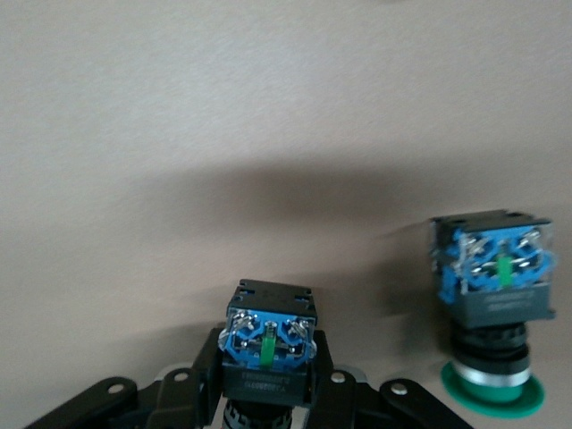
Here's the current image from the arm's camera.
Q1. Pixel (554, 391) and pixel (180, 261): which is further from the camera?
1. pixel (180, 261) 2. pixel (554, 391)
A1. 2.

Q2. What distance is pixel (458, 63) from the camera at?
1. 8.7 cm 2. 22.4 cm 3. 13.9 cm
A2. 3.

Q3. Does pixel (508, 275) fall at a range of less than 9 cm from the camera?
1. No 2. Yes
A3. 1.

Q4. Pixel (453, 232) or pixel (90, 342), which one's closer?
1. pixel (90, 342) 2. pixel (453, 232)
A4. 2.

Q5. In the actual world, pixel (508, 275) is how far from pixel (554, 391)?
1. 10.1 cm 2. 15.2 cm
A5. 1.

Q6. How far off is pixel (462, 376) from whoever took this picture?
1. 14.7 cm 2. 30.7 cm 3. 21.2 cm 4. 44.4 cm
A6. 1.

